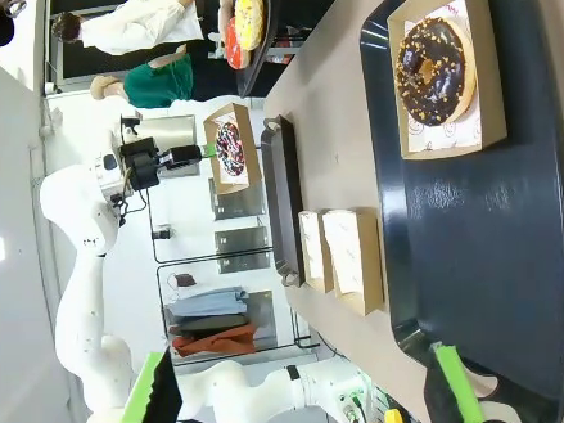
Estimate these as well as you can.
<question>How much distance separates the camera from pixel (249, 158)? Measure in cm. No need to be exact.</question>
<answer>77 cm</answer>
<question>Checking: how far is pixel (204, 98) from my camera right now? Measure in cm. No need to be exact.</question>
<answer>310 cm</answer>
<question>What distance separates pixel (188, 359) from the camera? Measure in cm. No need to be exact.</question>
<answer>438 cm</answer>
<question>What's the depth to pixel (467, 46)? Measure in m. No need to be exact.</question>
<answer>0.32 m</answer>
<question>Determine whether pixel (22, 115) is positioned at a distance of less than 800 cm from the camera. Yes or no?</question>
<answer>yes</answer>
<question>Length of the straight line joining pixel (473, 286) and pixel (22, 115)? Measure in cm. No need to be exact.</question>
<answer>434 cm</answer>
